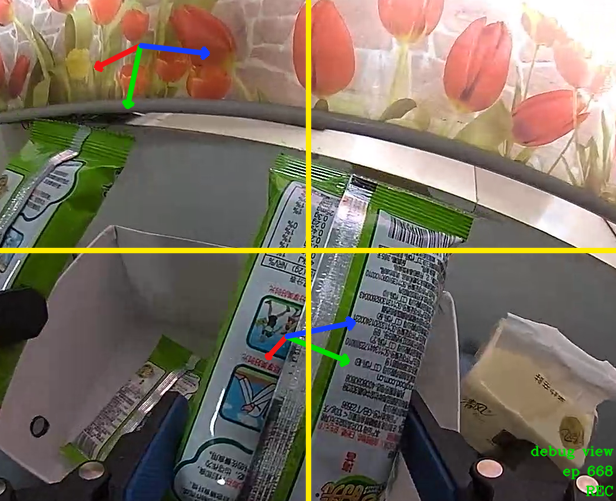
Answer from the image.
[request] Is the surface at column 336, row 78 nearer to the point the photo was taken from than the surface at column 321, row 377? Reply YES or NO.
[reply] NO
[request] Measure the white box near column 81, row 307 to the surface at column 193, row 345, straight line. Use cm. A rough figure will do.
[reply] 12 cm
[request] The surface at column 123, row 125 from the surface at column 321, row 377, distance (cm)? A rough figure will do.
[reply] 52 cm
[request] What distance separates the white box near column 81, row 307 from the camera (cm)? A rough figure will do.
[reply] 26 cm
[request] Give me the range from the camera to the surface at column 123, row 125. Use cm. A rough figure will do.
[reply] 47 cm
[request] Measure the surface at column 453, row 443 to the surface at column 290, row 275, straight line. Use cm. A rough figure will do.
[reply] 7 cm
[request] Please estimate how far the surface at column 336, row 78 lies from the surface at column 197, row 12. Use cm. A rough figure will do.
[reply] 17 cm
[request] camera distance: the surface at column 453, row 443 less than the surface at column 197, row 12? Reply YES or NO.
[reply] YES
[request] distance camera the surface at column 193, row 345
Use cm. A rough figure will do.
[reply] 33 cm
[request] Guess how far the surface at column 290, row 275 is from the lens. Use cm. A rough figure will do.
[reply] 11 cm
